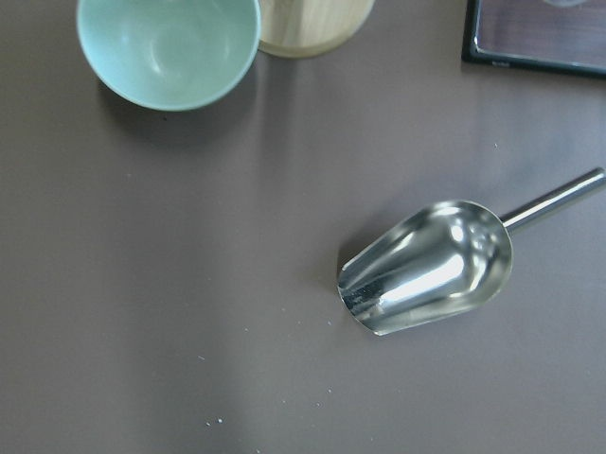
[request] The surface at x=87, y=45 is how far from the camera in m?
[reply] Around 0.32 m.
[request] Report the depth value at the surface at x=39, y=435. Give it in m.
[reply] Around 0.38 m.
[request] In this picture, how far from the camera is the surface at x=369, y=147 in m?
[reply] Around 0.40 m.
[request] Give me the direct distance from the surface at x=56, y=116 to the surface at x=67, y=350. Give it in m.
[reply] Around 0.20 m.
